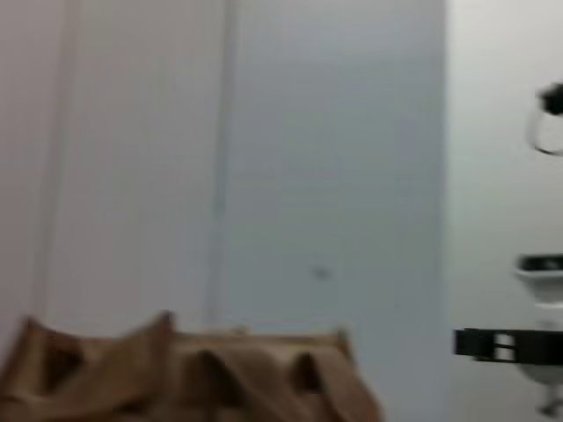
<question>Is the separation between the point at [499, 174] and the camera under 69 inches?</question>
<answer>Yep</answer>
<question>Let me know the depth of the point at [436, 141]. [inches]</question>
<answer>32 inches</answer>
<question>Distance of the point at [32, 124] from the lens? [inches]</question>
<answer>22 inches</answer>
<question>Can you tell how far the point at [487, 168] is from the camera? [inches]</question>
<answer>36 inches</answer>
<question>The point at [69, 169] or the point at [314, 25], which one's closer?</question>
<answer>The point at [69, 169]</answer>
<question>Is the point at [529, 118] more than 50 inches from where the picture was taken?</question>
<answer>Nope</answer>
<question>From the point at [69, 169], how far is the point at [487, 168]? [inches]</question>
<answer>27 inches</answer>
